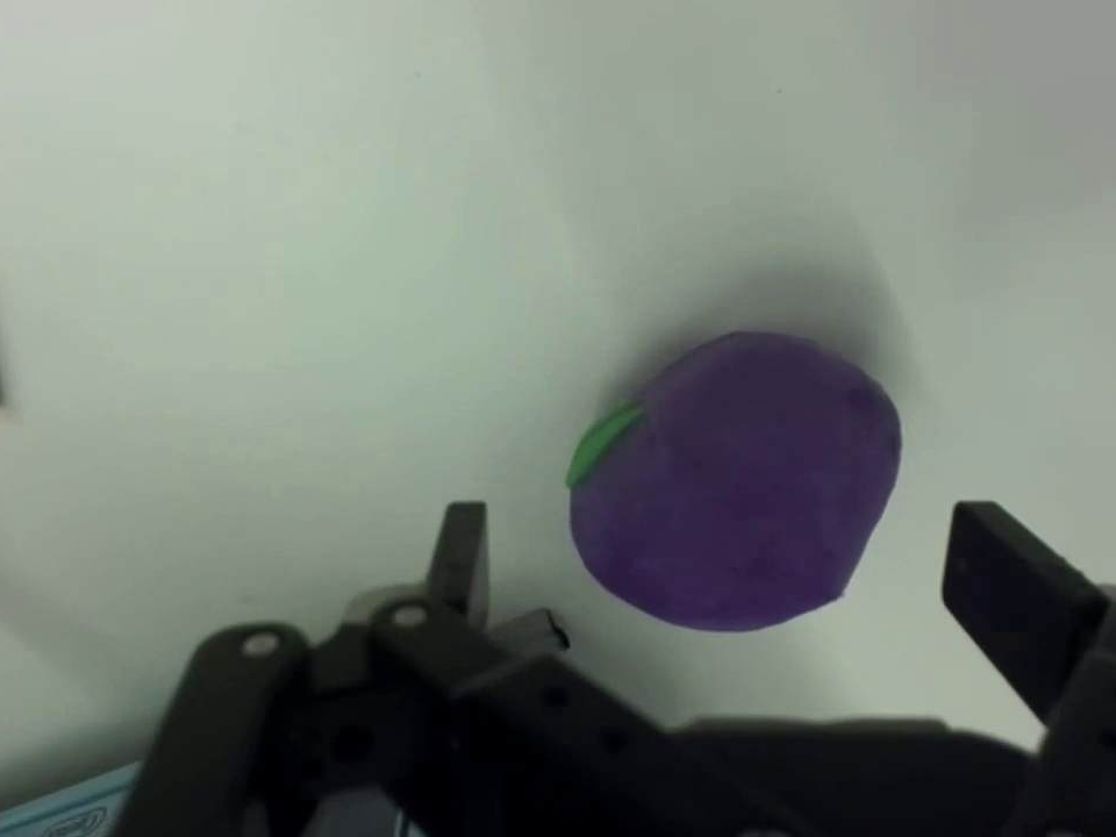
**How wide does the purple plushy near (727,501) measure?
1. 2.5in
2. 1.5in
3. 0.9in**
1

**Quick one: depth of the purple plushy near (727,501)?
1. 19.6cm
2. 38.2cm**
1

